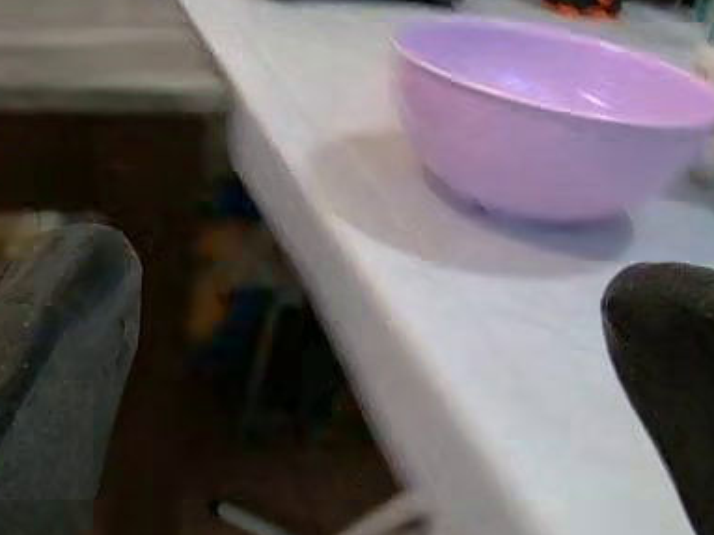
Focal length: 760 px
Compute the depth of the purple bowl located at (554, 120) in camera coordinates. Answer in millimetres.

The purple bowl located at (554, 120) sits about 256 millimetres away.

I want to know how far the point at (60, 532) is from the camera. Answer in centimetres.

The depth is 7.5 centimetres.

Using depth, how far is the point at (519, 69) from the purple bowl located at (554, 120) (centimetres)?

Just about 12.0 centimetres.

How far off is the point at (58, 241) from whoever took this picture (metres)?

I'd estimate 0.090 metres.

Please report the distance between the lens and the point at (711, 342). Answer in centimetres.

I'd estimate 8.2 centimetres.

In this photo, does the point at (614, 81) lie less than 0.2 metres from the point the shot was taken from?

No.

